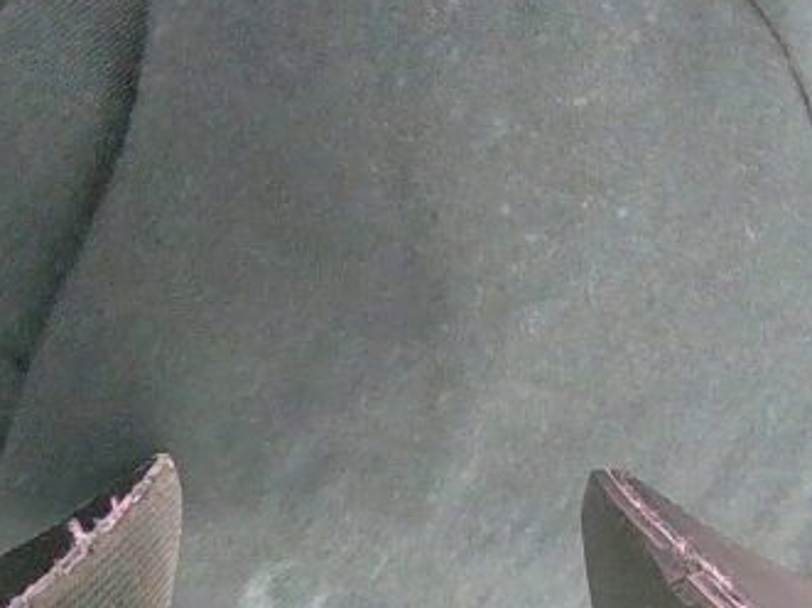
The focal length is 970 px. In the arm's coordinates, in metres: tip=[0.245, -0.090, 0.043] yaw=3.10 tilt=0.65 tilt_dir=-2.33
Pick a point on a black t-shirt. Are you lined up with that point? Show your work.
Black t-shirt: pixel (398, 150)
Going straight down, the gripper lands at: (314, 407)
Offset right in the picture ≈ 0.016 m
Offset up in the picture ≈ 0.045 m
Picture right, in the arm's axes = (cos(yaw), sin(yaw)) = (cos(3.10), sin(3.10)) = (-0.999, 0.042)
Picture up, in the arm's axes = (-sin(yaw), cos(yaw)) = (-0.042, -0.999)
Move = offset right · picture right + offset up · picture up = 0.016 · (-0.999, 0.042) + 0.045 · (-0.042, -0.999) = (-0.018, -0.044) m
New position = tip + move = (0.245, -0.090) + (-0.018, -0.044) = (0.227, -0.134) m
Length of the move = √((-0.018)² + (-0.044)²) = 0.048 m
Lined up (within 0.02 m)? 0.048 ≥ 0.02, so no
